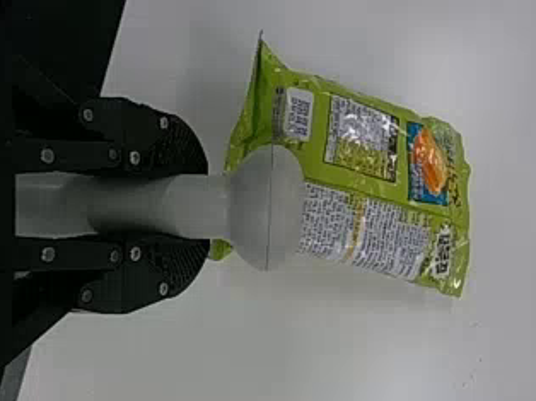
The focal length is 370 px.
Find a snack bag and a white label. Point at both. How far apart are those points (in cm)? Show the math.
Snack bag: pixel (381, 156), depth ≈ 29.5 cm
White label: pixel (299, 98), depth ≈ 27.2 cm
Offset across the image ≈ 7.5 cm
Depth offset = 29.5 − 27.2 = 2.3 cm
Straight-line distance = √(offset across the image² + depth offset²) = √(7.5² + 2.3²) = 7.8 cm
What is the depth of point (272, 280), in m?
0.311
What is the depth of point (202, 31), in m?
0.310
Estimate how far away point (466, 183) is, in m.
0.367
